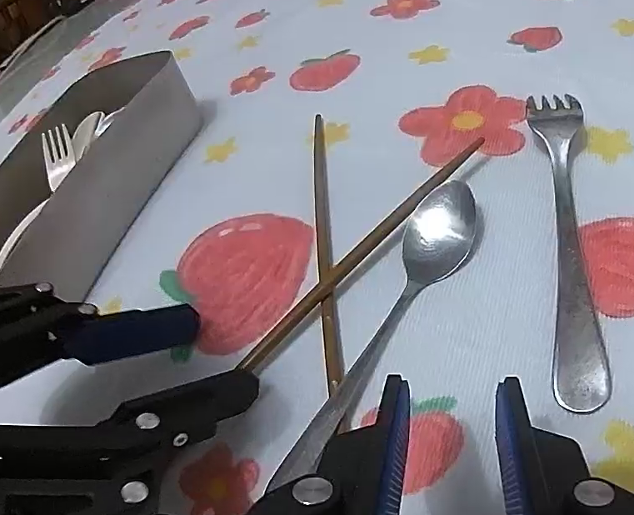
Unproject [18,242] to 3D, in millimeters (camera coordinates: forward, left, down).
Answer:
(229, 154, -8)

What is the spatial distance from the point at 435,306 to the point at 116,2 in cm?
92.9

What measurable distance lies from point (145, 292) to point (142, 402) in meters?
0.110

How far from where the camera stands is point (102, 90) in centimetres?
37.2

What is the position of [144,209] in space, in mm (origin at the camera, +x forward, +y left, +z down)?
(304, 108, -29)

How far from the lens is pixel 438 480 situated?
147 mm

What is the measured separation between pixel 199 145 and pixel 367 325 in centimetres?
19.4

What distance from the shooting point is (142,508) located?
0.114 metres

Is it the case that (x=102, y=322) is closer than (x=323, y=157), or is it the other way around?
(x=102, y=322)

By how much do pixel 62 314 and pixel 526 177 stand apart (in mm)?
204

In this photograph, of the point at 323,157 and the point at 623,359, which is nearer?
the point at 623,359

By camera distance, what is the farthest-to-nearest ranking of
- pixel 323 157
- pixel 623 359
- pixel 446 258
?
pixel 323 157 → pixel 446 258 → pixel 623 359

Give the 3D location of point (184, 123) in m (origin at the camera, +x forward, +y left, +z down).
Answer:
(0.327, 0.091, -0.087)

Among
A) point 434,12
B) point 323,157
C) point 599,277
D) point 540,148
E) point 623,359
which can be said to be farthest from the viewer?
point 434,12

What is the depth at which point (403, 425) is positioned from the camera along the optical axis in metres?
0.114

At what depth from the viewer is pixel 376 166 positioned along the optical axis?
253 millimetres

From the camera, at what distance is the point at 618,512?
0.061 m

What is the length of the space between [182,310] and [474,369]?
12.0 cm

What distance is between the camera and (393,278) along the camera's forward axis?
0.204 m

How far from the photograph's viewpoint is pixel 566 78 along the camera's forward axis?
0.253 meters

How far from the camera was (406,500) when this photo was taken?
5.78 inches

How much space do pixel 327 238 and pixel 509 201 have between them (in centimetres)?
8.2

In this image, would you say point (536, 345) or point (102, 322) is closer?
point (536, 345)
